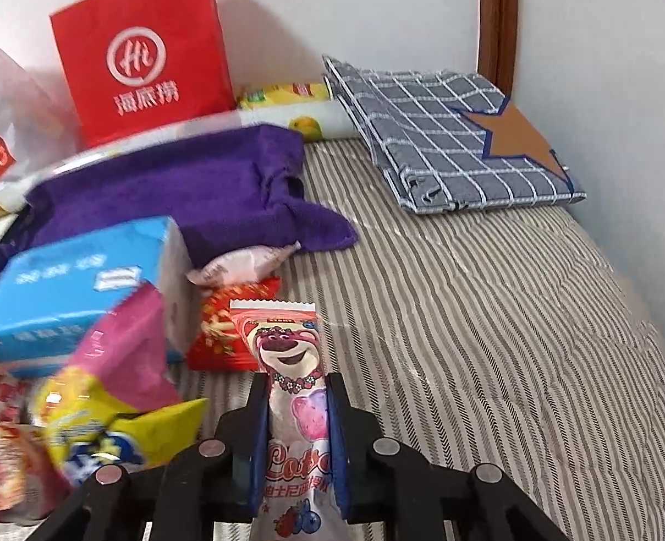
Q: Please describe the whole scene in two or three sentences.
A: Several colourful packets, a blue and white box and a purple cloth lie on the left side of a striped fabric surface, with a red bag standing behind them. A folded checked cloth rests near the wall at the back right. In the foreground, a black gripper is positioned around a pink packet decorated with a cartoon bear.
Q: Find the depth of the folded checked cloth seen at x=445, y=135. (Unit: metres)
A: 0.363 meters
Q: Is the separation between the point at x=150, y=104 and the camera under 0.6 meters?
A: yes
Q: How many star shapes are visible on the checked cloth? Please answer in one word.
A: One
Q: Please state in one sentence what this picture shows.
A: A black gripper is positioned around a pink packet with a cartoon bear on it, above a striped fabric surface holding other packets, a box, a bag and folded cloths.
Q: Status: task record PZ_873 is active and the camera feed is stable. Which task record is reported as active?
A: Task record PZ_873
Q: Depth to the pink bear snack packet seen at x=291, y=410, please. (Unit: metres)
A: 0.099 meters
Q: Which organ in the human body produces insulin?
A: The pancreas
